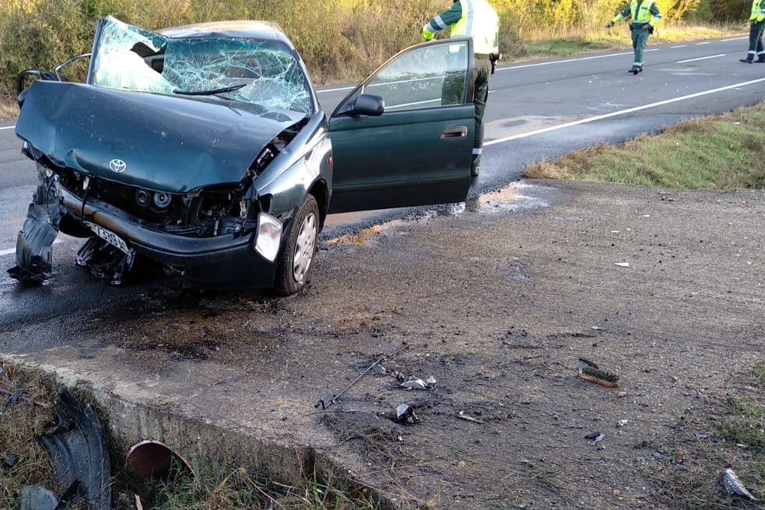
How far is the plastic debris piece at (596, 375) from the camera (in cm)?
397.7
